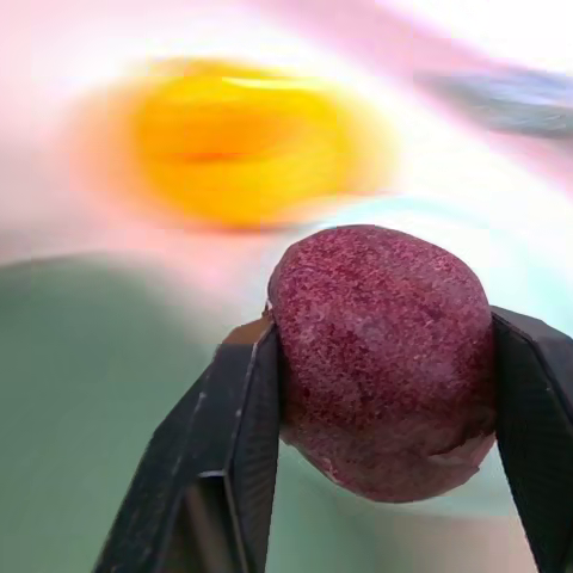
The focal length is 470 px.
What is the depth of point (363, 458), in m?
0.082
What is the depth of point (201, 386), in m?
0.070
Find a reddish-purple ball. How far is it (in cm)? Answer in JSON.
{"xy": [380, 313], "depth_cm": 8.3}
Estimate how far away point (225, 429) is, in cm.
6.3
